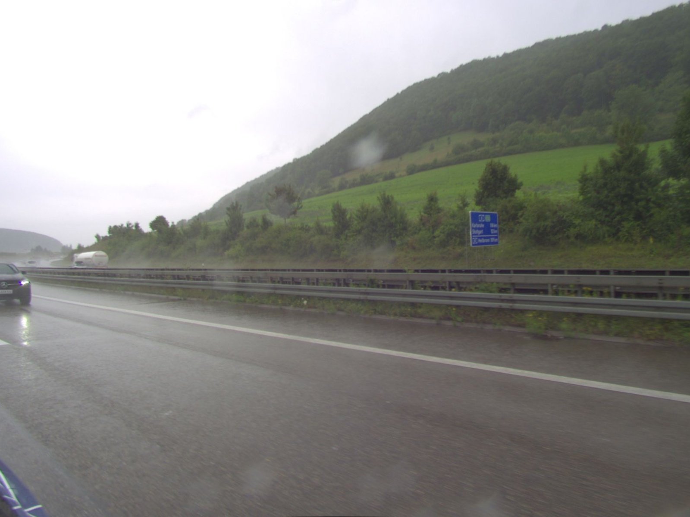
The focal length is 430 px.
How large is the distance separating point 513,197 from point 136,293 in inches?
1215

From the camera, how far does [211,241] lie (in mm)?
64700

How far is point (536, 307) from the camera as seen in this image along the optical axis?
8.92 meters

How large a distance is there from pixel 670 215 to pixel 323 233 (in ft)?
107

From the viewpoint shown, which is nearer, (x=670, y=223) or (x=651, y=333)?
(x=651, y=333)

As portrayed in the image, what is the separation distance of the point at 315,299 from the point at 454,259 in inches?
931

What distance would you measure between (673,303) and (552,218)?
26.1 metres

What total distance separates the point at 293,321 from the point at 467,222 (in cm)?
2696

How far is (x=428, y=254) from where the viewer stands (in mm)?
37436

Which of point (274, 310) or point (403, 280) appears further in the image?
point (274, 310)

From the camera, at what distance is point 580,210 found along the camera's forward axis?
31.1m

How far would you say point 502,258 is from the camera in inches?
1286

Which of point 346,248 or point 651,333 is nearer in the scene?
point 651,333

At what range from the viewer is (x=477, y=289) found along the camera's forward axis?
1027 centimetres

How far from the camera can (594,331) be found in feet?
27.0

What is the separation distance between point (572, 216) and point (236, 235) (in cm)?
4682

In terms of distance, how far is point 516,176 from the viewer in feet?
125

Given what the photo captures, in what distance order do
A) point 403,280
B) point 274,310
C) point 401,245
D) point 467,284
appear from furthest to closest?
point 401,245 > point 274,310 > point 467,284 > point 403,280

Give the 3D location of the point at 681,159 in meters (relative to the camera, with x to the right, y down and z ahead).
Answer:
(21.98, -6.30, 28.42)

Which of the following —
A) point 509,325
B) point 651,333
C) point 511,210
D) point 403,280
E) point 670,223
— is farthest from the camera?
point 511,210

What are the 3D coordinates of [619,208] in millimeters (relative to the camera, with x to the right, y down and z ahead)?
(18528, -3302, 29324)

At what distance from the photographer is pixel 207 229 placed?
72.3m

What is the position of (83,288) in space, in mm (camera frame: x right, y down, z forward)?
(-17328, 1883, 28206)
